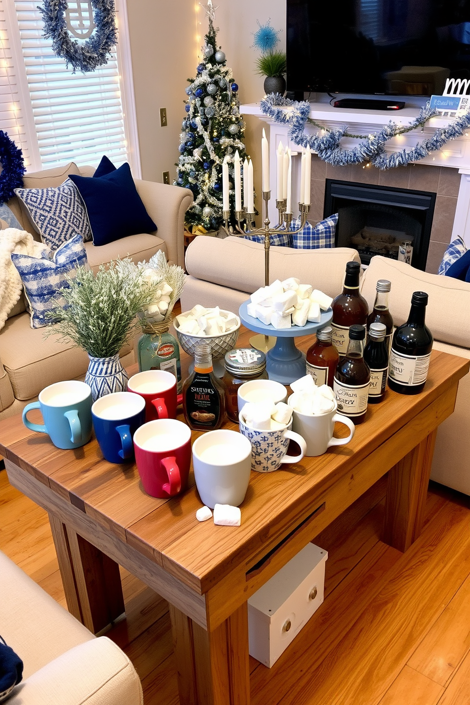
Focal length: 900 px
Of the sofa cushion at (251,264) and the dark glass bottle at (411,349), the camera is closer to the dark glass bottle.
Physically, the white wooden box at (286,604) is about one foot in length.
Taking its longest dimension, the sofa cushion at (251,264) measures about two feet.
